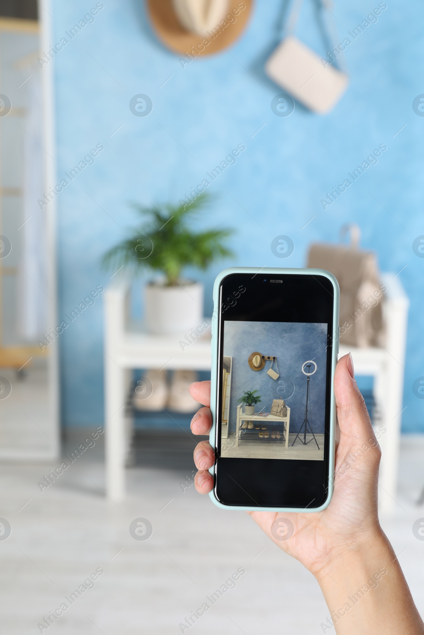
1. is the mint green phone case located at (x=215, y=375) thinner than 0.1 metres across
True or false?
true
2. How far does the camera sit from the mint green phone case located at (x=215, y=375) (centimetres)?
51.9 centimetres
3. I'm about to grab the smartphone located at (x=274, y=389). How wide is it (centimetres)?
7.6 centimetres
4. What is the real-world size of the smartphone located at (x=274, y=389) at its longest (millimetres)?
149 millimetres
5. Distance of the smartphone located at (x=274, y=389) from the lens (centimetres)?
51.5 centimetres
